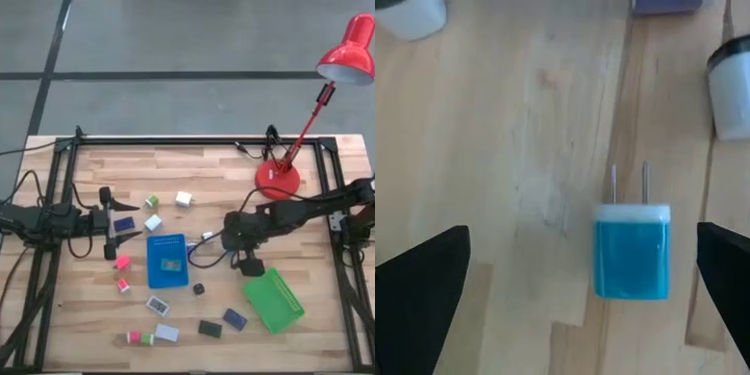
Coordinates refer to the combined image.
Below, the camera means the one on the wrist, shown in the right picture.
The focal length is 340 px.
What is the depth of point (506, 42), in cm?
16.8
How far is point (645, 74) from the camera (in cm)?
16.0
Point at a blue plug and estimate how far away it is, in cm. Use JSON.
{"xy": [632, 253], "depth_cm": 12.9}
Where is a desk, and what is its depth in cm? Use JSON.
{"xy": [509, 147], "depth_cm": 16.7}
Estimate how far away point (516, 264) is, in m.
0.164
